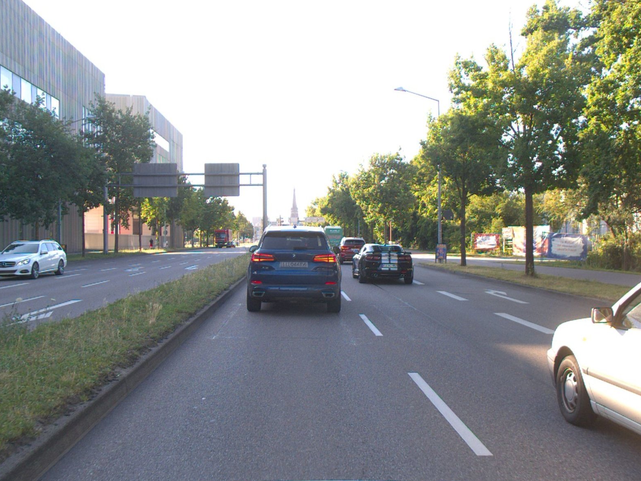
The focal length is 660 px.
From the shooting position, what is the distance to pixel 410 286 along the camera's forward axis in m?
21.8

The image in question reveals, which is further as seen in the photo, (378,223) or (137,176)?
(378,223)

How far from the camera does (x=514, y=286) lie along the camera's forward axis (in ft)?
73.4

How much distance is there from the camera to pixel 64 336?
328 inches

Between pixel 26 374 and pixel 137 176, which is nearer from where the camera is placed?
pixel 26 374

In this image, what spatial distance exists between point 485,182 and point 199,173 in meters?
32.8

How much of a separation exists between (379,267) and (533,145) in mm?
7495

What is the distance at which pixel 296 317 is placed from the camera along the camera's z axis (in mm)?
12977

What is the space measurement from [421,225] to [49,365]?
71307mm

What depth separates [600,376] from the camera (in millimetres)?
5254

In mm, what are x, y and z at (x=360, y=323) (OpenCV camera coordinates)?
(735, 1449, 12120)

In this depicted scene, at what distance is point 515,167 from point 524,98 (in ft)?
11.7

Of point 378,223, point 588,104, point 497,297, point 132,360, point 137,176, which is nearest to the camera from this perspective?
point 132,360

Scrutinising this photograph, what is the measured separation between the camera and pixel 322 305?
13.4 metres

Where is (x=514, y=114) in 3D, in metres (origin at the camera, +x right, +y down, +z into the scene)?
(7.75, -4.79, 26.52)

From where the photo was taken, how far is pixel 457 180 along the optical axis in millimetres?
37061

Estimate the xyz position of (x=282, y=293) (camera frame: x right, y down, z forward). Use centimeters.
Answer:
(-72, 96, 1259)

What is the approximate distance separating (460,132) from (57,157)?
27334mm

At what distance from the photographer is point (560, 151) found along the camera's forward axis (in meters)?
23.4

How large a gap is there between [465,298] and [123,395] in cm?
1265

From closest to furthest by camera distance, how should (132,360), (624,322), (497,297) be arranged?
(624,322)
(132,360)
(497,297)

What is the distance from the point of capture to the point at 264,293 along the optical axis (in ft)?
41.4

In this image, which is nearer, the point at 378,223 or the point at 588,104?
the point at 588,104
